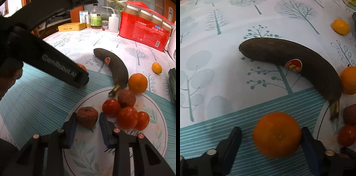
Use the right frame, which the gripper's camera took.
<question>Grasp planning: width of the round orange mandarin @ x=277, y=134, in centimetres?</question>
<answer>approximately 4.4 centimetres</answer>
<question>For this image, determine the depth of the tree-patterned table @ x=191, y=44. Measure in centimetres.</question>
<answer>approximately 15.7 centimetres</answer>
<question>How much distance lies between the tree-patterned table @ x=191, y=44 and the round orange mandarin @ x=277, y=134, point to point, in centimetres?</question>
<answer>approximately 19.3 centimetres</answer>
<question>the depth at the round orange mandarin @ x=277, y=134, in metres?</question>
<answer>approximately 0.096 metres</answer>
